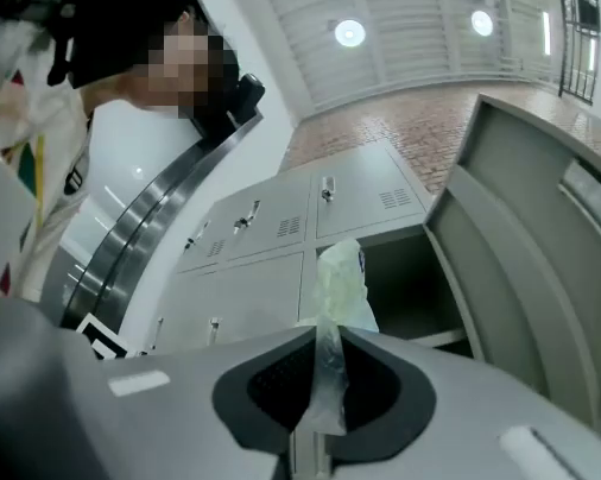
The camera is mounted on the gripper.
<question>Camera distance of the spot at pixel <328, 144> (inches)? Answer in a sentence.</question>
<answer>The spot at pixel <328, 144> lies at roughly 73.7 inches from the camera.</answer>
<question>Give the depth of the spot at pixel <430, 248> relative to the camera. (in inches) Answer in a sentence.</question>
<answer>The estimated depth of the spot at pixel <430, 248> from the camera is 12.8 inches.</answer>
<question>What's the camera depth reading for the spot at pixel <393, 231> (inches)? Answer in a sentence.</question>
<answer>The estimated depth of the spot at pixel <393, 231> from the camera is 13.2 inches.</answer>
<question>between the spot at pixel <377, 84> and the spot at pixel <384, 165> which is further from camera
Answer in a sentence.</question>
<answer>Between the spot at pixel <377, 84> and the spot at pixel <384, 165>, the greater distance from the camera belongs to the spot at pixel <377, 84>.</answer>
